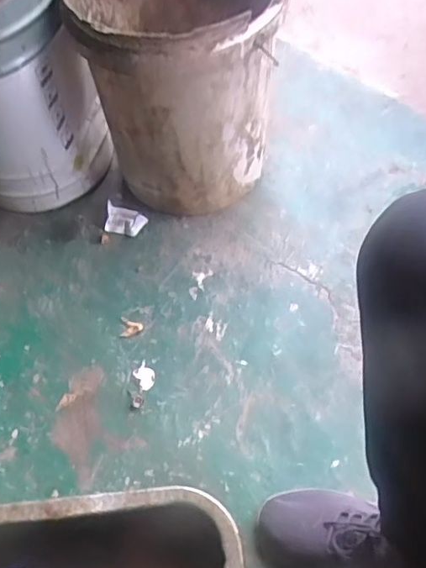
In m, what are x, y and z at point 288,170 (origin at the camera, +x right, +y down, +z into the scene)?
(0.127, -0.186, 1.010)

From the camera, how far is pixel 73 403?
76.8cm

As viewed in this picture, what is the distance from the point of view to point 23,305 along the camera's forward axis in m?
0.86

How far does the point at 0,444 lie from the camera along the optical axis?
737mm

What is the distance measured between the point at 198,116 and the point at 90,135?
24.9cm

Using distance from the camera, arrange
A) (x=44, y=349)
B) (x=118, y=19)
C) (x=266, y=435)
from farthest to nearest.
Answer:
(x=118, y=19), (x=44, y=349), (x=266, y=435)

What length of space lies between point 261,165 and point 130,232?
243 mm

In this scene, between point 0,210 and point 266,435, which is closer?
point 266,435

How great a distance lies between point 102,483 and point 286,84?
0.81m

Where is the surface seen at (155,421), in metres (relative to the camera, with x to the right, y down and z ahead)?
(-0.079, 0.187, 0.754)

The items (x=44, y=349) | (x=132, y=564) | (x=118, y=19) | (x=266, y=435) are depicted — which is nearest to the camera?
(x=132, y=564)

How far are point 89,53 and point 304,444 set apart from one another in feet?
1.83

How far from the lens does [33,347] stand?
0.82 metres

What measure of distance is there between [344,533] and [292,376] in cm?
24.8

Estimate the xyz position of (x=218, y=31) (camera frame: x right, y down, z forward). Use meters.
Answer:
(0.005, -0.281, 0.698)

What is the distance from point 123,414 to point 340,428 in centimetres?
29.3

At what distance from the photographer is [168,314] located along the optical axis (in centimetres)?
85.9

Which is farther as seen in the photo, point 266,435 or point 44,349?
point 44,349

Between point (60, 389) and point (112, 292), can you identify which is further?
point (112, 292)

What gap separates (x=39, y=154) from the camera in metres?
0.88

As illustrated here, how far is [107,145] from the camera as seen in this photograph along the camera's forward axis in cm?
99.0

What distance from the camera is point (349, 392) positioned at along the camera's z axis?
0.78m

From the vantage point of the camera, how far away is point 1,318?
2.767 ft
